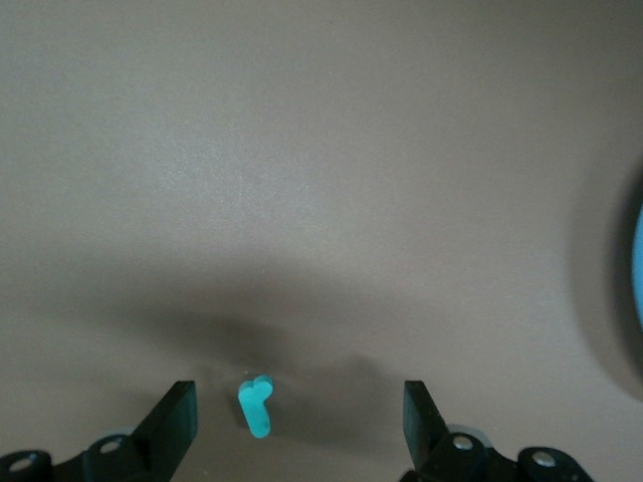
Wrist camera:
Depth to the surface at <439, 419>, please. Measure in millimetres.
approximately 122 mm
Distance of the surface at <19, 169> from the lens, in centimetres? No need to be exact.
approximately 17 cm
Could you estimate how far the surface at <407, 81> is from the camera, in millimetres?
approximately 200 mm
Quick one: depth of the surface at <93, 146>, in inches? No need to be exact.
approximately 7 in
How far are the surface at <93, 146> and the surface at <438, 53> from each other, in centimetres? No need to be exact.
approximately 18 cm
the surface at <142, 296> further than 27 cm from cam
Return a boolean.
false
